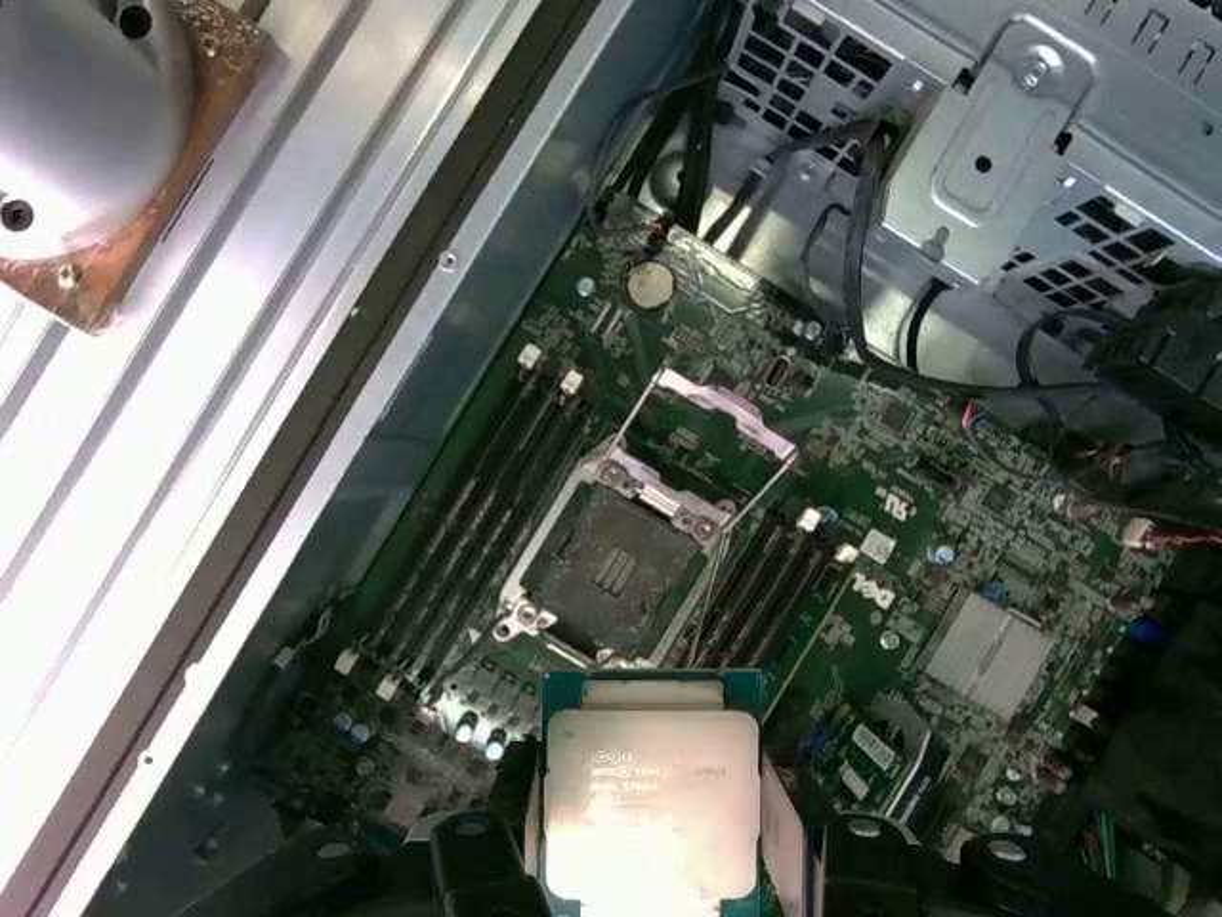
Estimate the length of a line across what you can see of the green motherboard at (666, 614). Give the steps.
Physical span ≈ 30.7 cm
Edge pixels: (425, 481), (1031, 816)
Span in the image = sqrt((1031 - 425)^2 + (816 - 481)^2) = 692 px
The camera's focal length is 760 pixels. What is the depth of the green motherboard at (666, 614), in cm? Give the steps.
Depth = focal length * physical span / span in the image = 760 * 30.7 / 692 = 33.7 cm
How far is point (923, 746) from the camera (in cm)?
26.7
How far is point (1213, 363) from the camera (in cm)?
26.3
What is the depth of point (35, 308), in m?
0.34
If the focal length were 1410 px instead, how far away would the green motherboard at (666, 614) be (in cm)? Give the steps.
Depth = focal length * physical span / span in the image = 1410 * 30.7 / 692 = 62.6 cm
